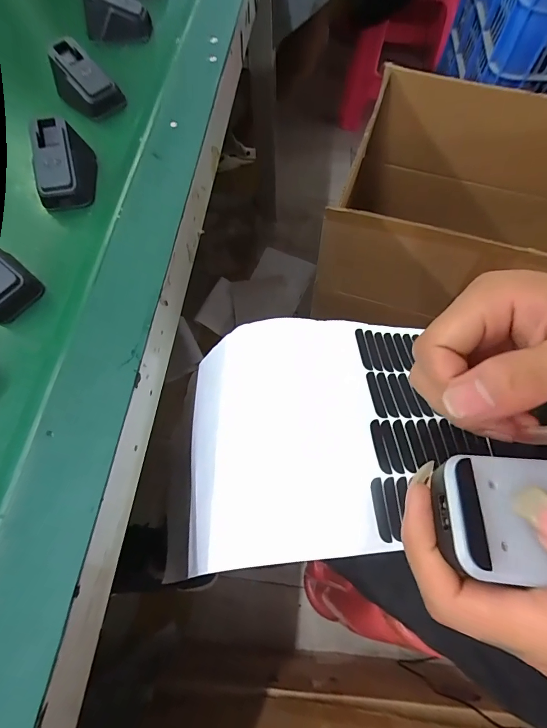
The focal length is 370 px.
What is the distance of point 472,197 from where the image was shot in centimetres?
78.4

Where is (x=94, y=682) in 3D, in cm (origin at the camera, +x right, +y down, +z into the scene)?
(-27.0, 48.0, 55.9)

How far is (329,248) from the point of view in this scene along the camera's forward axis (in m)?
0.593

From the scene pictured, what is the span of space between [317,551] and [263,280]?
3.113ft

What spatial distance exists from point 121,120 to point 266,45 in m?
0.577

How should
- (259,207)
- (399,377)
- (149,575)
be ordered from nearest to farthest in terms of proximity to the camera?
(399,377), (149,575), (259,207)

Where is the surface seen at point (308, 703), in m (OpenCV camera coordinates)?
(0.052, 0.499, 0.544)

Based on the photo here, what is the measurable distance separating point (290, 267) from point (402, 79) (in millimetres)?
551

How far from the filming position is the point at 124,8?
0.409 meters

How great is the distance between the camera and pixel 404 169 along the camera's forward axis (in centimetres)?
78.4

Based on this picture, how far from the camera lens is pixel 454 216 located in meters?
0.827

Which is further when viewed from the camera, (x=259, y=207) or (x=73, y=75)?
(x=259, y=207)

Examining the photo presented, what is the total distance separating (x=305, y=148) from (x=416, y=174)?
646 mm

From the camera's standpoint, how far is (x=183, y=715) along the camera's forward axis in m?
0.530

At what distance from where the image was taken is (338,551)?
214mm

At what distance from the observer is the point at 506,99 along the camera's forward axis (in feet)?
2.055

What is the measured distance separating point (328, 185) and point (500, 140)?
2.328 ft

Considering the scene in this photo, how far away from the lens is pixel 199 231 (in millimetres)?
351

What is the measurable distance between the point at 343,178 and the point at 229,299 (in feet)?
2.093

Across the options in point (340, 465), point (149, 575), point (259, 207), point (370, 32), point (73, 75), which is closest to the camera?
point (340, 465)

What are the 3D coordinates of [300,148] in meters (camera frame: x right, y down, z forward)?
(0.092, -0.746, 1.284)

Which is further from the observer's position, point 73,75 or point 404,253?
point 404,253
